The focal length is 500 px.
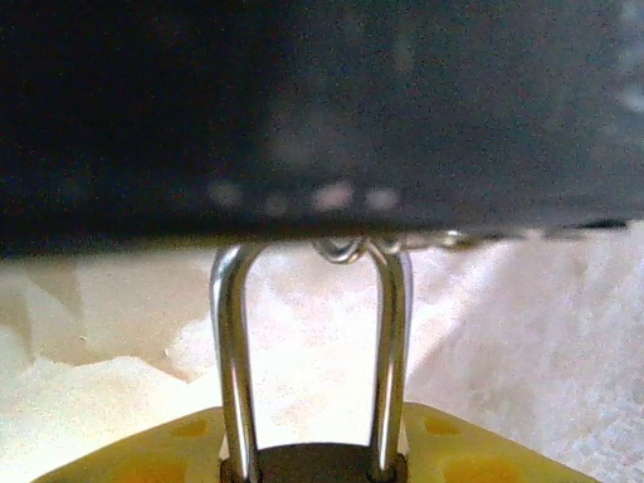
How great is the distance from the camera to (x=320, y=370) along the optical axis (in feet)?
0.459

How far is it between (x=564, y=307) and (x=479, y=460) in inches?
7.57

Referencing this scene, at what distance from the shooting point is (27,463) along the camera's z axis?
3.66 inches

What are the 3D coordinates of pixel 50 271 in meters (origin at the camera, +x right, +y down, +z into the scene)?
(-0.050, 0.005, 0.089)

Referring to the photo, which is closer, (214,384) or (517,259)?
(214,384)

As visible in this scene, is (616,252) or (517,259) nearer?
(517,259)

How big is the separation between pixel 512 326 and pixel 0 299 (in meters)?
0.186

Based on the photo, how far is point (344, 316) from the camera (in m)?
0.142

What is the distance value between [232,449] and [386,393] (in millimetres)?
27

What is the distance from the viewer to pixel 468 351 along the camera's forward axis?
0.190 meters

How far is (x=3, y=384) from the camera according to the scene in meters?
0.088

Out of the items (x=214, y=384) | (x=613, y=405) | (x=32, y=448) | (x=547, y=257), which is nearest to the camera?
(x=32, y=448)

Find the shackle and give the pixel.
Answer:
(234,365)

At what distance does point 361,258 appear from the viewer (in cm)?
14.1

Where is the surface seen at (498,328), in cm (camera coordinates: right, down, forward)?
(7.2, 3.5, 20.2)

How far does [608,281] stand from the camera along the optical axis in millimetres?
269

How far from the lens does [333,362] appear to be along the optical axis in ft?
0.469

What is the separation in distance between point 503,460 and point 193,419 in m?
0.048
